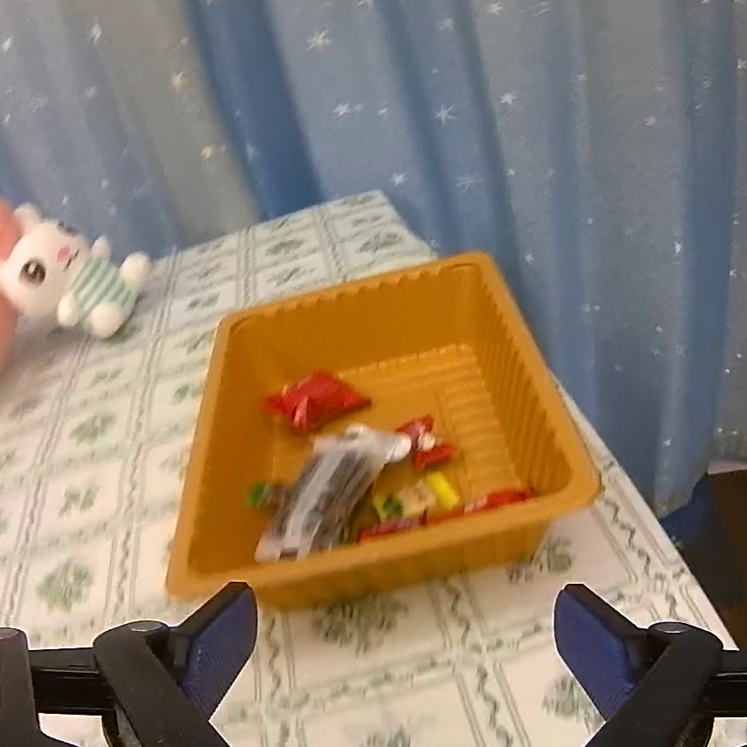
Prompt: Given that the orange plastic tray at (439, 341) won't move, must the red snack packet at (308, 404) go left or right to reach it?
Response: right

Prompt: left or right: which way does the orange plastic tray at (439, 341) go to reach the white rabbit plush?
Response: left

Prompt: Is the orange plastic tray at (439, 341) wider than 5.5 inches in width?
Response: yes

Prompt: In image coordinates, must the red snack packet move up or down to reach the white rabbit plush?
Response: up

